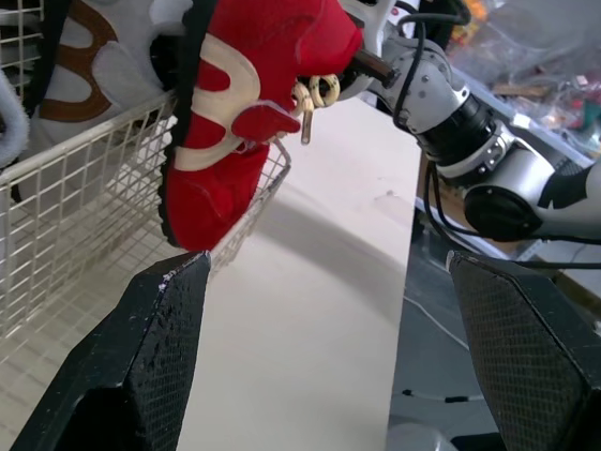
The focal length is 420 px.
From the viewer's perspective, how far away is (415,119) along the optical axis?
0.352m

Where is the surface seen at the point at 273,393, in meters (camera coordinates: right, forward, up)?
(-0.018, 0.282, -0.114)

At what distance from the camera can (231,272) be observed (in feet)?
1.122

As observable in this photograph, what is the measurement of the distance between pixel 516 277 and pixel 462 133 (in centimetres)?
30.2

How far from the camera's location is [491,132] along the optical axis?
1.171 feet

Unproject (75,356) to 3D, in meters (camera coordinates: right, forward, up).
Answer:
(-0.033, 0.061, -0.019)

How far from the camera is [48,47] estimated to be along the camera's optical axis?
0.203 meters

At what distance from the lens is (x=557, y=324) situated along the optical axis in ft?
0.216

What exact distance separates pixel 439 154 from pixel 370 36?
0.458ft

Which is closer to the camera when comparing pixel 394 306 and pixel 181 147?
pixel 181 147

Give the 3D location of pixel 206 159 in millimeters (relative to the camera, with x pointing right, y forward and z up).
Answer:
(-45, 202, 32)

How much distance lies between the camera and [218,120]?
0.621ft

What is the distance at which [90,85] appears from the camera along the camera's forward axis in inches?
8.16

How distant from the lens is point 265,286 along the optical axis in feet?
1.142

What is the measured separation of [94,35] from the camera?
197 millimetres

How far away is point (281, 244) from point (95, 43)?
0.235 meters

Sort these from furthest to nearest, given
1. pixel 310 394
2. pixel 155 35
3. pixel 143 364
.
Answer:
pixel 310 394, pixel 155 35, pixel 143 364

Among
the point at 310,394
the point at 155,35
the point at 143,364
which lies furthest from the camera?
the point at 310,394

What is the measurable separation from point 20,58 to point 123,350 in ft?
0.685

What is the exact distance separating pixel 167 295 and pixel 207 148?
0.136m

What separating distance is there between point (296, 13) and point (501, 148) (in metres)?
0.262

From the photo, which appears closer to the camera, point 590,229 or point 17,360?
point 17,360
